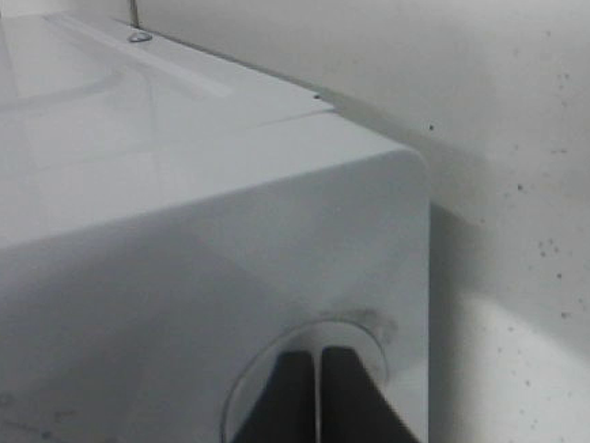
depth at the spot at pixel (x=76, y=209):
10.6 cm
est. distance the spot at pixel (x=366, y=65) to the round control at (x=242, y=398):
8.8 cm
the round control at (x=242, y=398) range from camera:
11.8 cm
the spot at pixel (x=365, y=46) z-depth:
16.5 cm
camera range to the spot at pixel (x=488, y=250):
13.9 cm
